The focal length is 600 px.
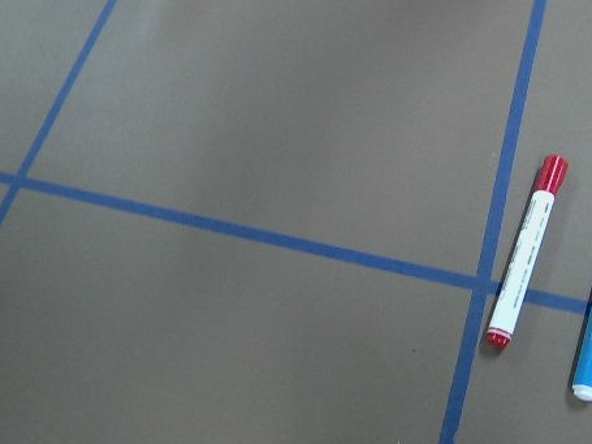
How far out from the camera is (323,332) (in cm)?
42.2

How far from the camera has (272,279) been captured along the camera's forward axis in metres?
0.45

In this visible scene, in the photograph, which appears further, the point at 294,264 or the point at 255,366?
the point at 294,264

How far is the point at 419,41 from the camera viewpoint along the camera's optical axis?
20.26 inches

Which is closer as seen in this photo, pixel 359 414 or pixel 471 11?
pixel 359 414

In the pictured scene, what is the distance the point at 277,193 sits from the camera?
18.85 inches

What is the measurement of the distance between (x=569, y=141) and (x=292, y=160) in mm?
212

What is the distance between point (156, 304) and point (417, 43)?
30.4cm

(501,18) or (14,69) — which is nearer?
(501,18)

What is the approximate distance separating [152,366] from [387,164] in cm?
23.4

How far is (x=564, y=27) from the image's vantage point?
49.1 centimetres

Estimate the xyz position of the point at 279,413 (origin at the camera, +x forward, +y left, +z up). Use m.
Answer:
(0.403, 0.012, -0.130)

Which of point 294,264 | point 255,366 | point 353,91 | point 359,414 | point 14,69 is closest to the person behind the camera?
point 359,414

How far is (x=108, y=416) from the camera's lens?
16.82 inches

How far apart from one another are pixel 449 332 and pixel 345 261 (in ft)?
0.30

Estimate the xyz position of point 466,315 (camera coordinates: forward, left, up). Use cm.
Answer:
(40.7, -11.7, -6.4)

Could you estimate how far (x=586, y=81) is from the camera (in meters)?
0.47

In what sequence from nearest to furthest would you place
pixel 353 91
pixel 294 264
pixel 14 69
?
pixel 294 264, pixel 353 91, pixel 14 69

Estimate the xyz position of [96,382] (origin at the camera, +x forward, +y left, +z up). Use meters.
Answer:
(0.440, 0.146, -0.118)

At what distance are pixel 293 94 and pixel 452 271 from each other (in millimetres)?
206

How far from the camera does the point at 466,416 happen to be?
379 millimetres

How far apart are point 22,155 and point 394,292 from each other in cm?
35.6

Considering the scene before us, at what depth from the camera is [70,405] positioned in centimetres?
43.7
